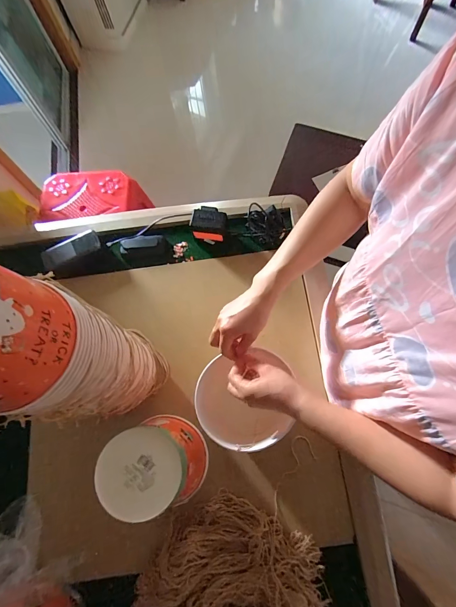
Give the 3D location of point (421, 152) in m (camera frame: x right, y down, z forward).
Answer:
(0.176, -0.133, 0.279)

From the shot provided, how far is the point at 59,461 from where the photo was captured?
1.907 feet

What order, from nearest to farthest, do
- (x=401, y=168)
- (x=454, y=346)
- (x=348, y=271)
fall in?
1. (x=454, y=346)
2. (x=401, y=168)
3. (x=348, y=271)

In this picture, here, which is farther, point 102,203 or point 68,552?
point 102,203

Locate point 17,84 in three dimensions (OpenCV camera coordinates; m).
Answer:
(-1.116, -1.142, 1.807)

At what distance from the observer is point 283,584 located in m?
0.439

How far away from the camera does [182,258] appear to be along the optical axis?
735 millimetres

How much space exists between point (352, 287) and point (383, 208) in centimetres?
9.5

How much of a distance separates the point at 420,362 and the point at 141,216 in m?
0.686

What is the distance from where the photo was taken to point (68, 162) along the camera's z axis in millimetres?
1964

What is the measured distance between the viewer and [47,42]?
2.111m

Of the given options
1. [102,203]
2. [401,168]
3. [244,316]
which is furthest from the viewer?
[102,203]

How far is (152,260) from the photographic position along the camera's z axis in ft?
2.416

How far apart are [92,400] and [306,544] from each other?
43.4cm

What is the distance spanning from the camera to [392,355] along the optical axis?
0.317 meters

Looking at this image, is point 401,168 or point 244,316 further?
point 244,316

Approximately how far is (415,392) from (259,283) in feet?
0.802

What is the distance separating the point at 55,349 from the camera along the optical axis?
0.342 meters

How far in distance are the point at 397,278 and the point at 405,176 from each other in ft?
0.326

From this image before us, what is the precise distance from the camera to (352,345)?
39.4cm

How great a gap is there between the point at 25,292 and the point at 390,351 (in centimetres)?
38.9

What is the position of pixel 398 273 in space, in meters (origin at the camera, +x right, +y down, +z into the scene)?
(0.173, -0.027, 0.300)

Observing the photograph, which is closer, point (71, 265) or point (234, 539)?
point (234, 539)
